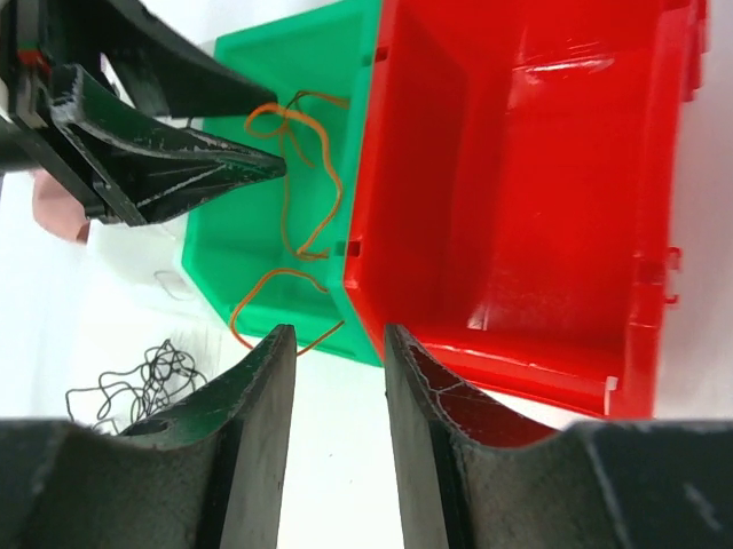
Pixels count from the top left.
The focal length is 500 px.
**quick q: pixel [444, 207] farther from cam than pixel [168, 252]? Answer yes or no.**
no

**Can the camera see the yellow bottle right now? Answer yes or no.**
no

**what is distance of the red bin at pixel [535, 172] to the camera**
about 0.258 m

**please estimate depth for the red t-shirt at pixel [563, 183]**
I can't spot any red t-shirt.

